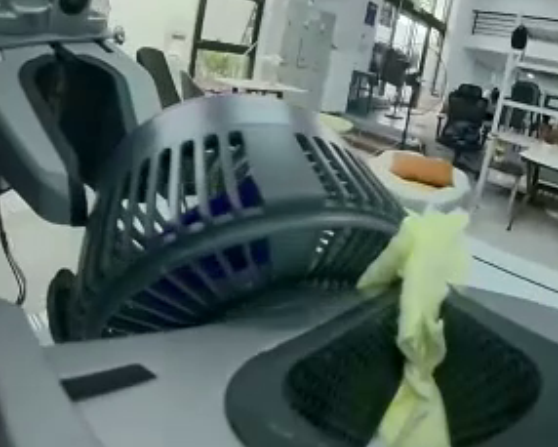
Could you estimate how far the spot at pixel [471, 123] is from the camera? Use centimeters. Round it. Approx. 271 centimeters.
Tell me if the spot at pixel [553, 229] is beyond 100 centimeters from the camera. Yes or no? Yes.
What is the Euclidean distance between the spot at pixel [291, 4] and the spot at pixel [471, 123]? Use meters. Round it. Approx. 2.85 meters.
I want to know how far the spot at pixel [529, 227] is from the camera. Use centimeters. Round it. Approx. 185 centimeters.
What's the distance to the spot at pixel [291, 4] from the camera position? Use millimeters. Approx. 3358 millimeters.
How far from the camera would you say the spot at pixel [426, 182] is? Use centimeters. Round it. Approx. 209 centimeters.
